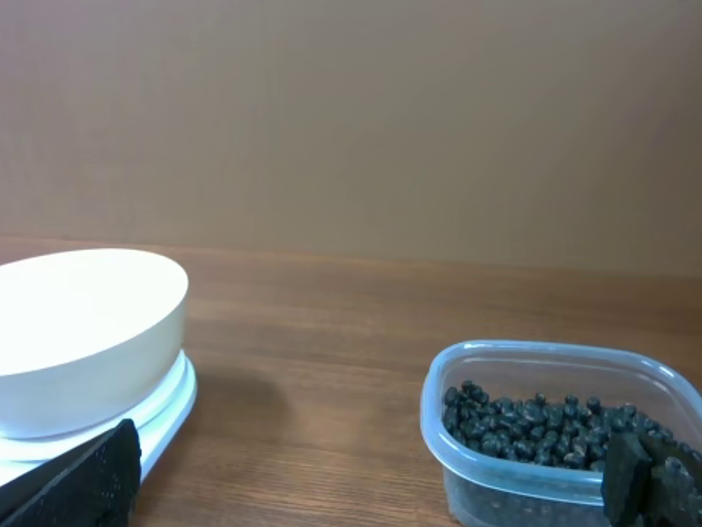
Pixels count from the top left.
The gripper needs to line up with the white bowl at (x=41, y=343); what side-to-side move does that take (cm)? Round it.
Left by 26 centimeters.

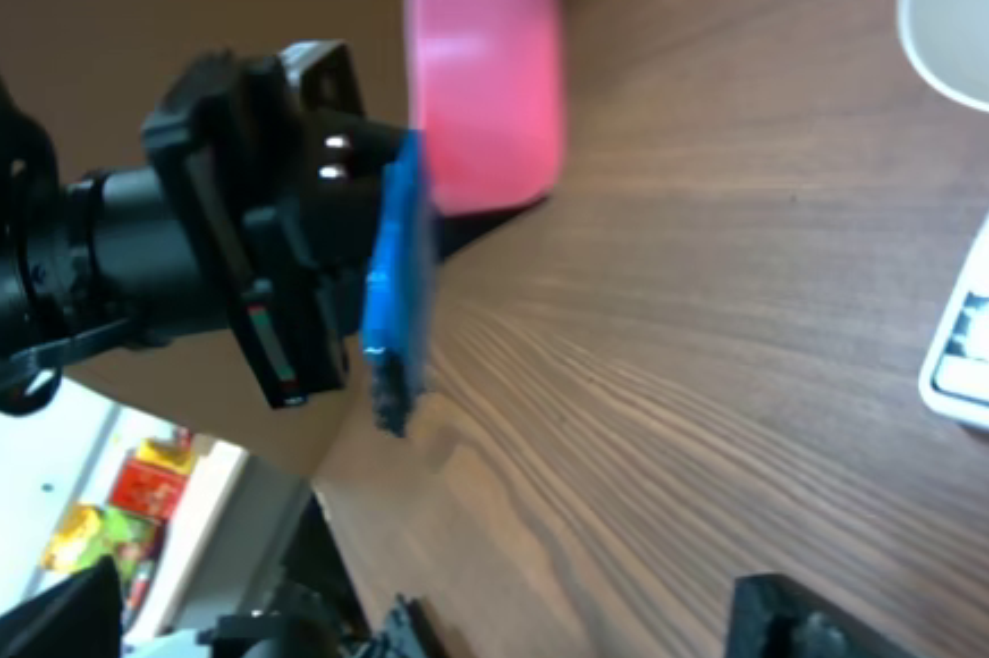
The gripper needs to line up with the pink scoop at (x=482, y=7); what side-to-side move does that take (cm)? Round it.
Right by 1 centimeter.

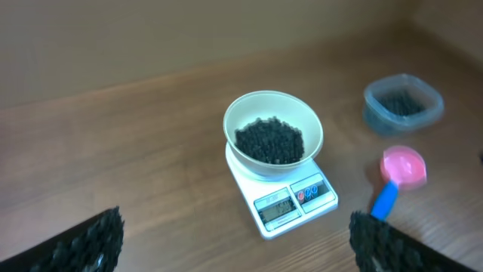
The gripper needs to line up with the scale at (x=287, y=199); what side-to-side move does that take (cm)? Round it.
Right by 8 centimeters.

